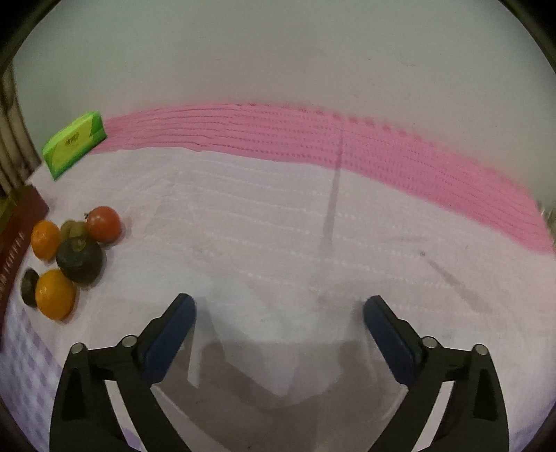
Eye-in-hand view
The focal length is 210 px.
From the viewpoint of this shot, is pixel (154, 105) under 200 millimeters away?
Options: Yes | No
No
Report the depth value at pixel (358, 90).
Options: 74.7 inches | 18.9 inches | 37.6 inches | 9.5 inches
9.5 inches
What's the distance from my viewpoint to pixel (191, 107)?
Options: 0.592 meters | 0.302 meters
0.302 meters
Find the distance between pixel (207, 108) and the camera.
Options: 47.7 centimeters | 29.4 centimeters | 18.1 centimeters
29.4 centimeters
